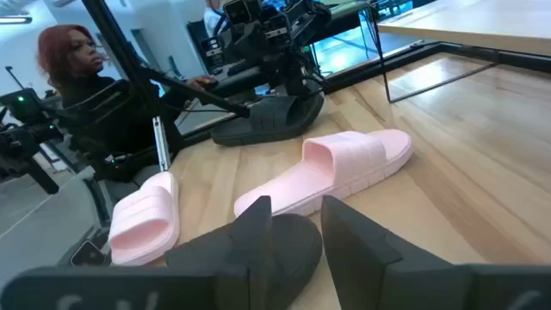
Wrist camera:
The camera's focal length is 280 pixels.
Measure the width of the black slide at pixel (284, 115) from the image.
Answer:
Roughly 3.7 inches
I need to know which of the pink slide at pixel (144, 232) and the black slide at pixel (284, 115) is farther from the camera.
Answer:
The black slide
